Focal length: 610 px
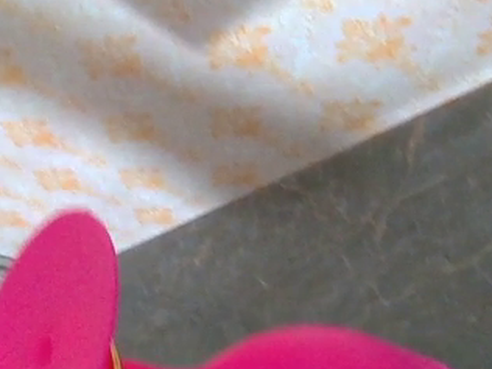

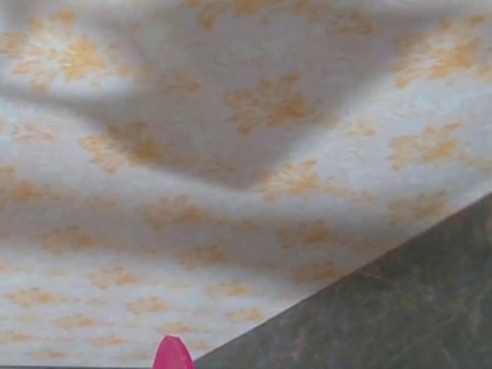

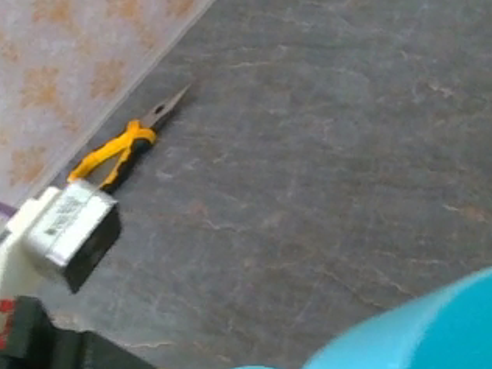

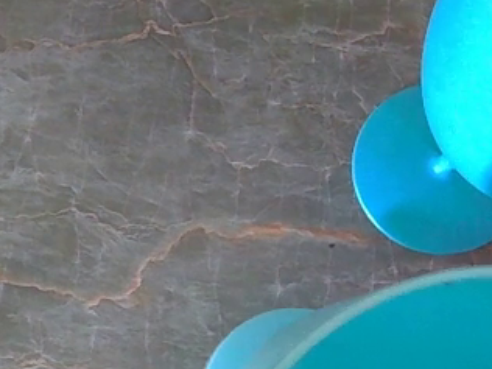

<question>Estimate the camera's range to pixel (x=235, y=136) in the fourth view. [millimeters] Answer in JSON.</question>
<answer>{"answer_mm": 274}</answer>
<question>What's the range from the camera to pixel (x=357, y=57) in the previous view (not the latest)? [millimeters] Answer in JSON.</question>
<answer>{"answer_mm": 614}</answer>
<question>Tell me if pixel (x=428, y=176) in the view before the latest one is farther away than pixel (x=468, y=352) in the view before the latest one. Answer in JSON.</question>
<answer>{"answer": true}</answer>
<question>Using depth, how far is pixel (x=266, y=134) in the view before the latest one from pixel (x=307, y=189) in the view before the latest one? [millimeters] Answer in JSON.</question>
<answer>{"answer_mm": 77}</answer>
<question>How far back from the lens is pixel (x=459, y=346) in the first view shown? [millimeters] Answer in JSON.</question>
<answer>{"answer_mm": 418}</answer>
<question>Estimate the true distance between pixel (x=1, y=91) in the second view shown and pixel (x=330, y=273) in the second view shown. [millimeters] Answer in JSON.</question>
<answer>{"answer_mm": 386}</answer>
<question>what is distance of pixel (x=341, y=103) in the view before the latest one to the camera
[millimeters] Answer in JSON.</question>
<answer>{"answer_mm": 589}</answer>
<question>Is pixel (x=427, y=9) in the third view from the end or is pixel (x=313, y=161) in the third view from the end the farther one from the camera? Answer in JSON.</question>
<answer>{"answer": "pixel (x=313, y=161) in the third view from the end"}</answer>
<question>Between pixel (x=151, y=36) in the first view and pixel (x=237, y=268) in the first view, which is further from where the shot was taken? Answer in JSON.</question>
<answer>{"answer": "pixel (x=237, y=268) in the first view"}</answer>
